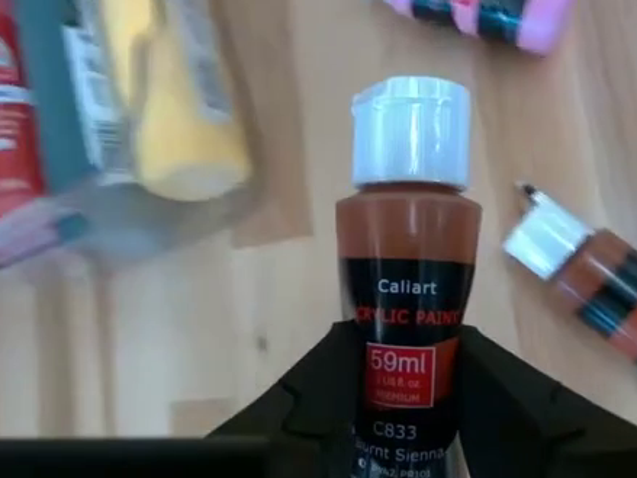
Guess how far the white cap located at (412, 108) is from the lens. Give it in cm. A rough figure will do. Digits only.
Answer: 9
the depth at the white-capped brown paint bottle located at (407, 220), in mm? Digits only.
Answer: 90
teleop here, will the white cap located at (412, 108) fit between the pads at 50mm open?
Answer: yes
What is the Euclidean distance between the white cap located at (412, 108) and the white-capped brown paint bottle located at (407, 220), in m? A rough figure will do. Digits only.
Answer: 0.02
